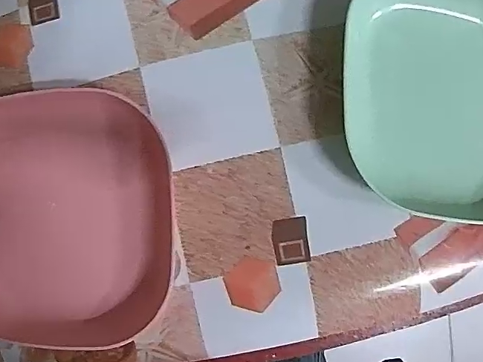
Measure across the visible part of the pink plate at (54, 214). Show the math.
Actual span ≈ 15.8 cm
Opposite edges: (52, 89), (60, 350)
Apparent span = sqrt((60 - 52)^2 + (350 - 89)^2) = 261 px
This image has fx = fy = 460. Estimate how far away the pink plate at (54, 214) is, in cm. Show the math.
Distance from the camera = focal length * actual span / apparent span = 460 * 15.8 / 261 = 27.8 cm
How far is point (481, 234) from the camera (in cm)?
25.6
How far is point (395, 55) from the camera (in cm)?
24.7
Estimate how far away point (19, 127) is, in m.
0.262
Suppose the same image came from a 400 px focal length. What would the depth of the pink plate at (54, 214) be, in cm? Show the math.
Distance from the camera = focal length * actual span / apparent span = 400 * 15.8 / 261 = 24.2 cm
